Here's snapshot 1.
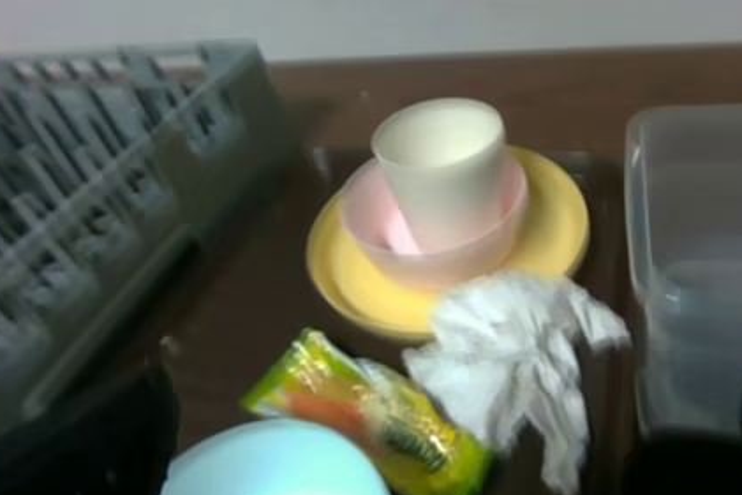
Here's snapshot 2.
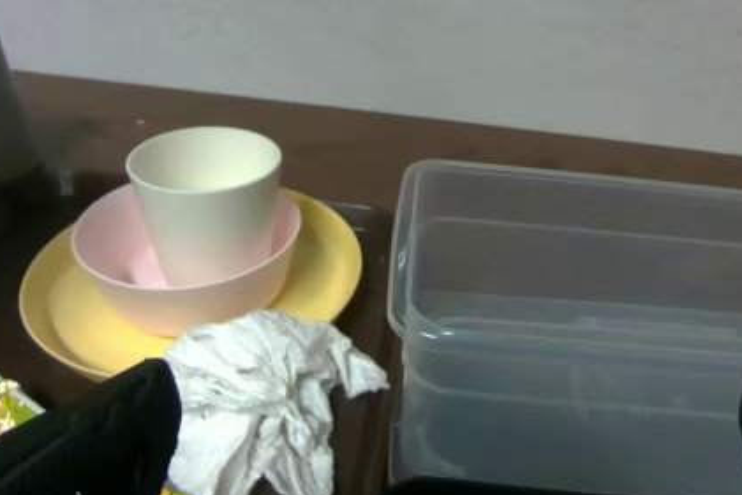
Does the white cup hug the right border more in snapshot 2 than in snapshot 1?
no
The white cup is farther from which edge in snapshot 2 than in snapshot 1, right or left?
right
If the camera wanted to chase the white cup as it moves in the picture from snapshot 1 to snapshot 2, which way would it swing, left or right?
left
